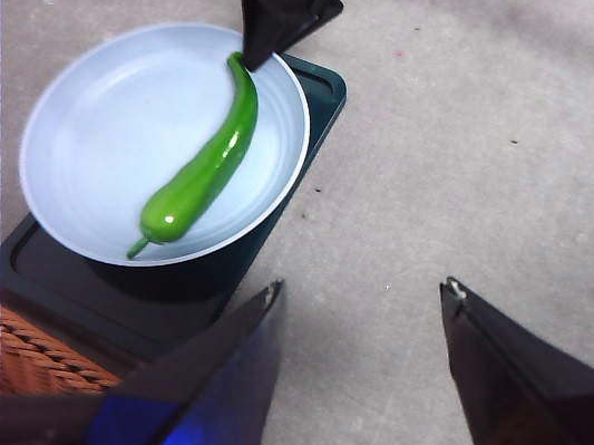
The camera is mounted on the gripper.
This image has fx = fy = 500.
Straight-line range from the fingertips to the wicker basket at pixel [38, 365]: 23.8 centimetres.
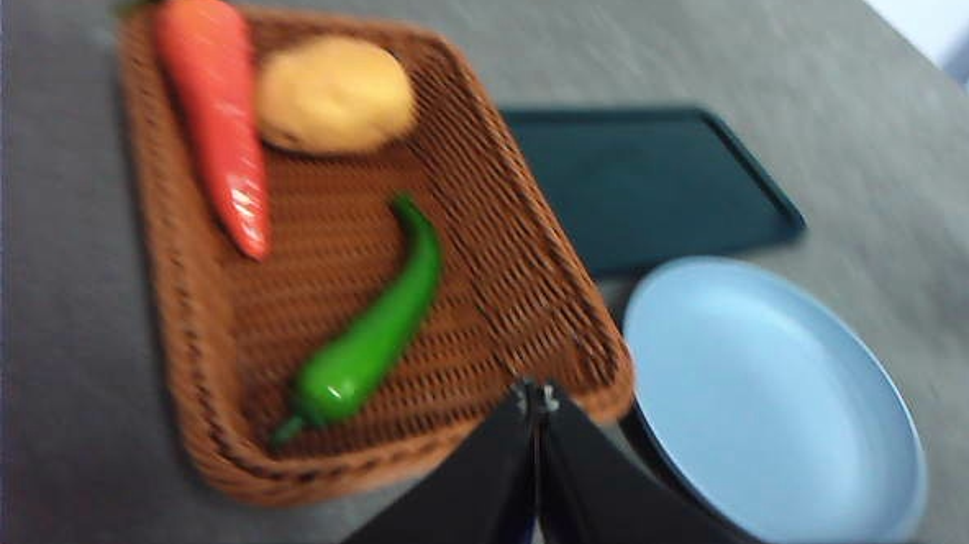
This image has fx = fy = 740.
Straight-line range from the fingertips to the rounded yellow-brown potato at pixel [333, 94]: 30.5 centimetres.
